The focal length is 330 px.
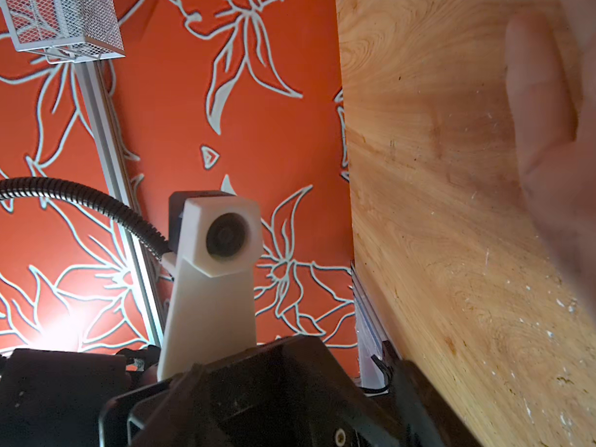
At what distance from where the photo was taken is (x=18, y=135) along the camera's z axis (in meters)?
0.575

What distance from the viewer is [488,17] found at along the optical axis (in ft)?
0.590

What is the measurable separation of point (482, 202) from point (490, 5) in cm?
11.1

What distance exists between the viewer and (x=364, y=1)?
0.380m

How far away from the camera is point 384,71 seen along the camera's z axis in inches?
13.78

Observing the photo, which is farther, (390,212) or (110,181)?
(110,181)

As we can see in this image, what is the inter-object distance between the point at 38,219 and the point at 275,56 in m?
0.532

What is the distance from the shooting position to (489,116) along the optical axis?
0.195 m

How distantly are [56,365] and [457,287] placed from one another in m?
0.272

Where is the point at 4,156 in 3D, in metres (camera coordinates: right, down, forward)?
(-0.525, -0.113, 0.585)

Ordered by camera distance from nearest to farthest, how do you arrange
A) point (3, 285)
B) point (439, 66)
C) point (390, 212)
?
point (439, 66)
point (390, 212)
point (3, 285)

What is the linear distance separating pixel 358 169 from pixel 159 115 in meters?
0.369

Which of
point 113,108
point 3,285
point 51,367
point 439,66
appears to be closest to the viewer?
point 51,367

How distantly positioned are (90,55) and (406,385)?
0.624 meters

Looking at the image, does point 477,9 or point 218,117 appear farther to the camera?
point 218,117

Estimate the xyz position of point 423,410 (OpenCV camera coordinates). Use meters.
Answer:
(0.025, 0.034, 0.068)

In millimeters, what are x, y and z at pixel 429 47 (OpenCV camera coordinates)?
(105, -132, 250)

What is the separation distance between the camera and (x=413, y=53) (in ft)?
0.916

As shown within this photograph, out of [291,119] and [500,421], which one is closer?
[500,421]

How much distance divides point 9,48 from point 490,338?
30.27 inches

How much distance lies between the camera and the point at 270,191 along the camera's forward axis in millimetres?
647

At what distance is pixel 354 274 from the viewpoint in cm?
68.0

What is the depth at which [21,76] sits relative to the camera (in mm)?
546
